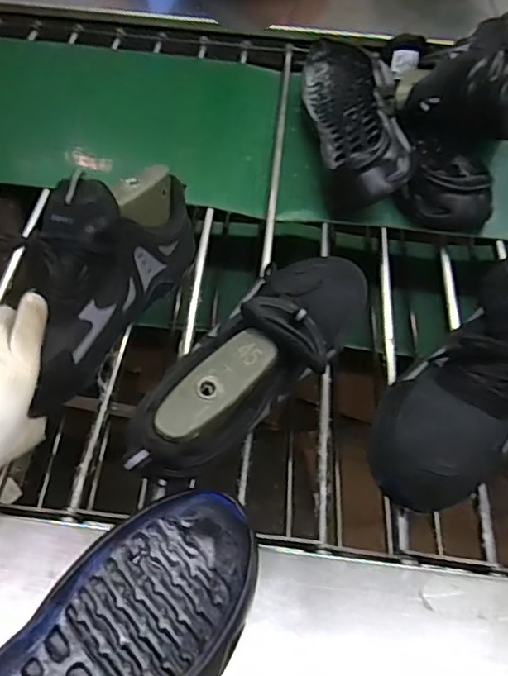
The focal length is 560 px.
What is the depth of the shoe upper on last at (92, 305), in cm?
51.8
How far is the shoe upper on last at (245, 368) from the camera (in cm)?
46.9
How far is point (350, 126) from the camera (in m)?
0.69
